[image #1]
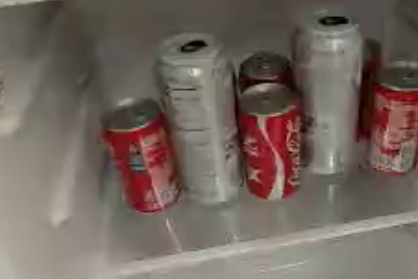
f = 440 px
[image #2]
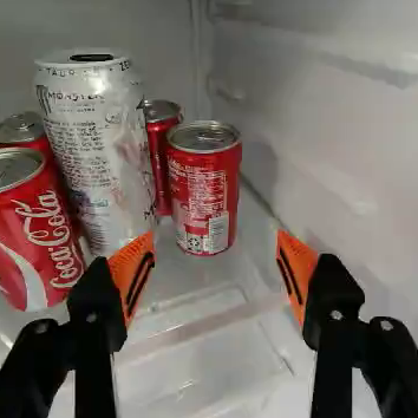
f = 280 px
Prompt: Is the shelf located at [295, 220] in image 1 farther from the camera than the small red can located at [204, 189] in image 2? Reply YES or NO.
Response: YES

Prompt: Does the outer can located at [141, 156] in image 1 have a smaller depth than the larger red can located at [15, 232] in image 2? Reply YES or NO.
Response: NO

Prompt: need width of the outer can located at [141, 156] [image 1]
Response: ~2.1 inches

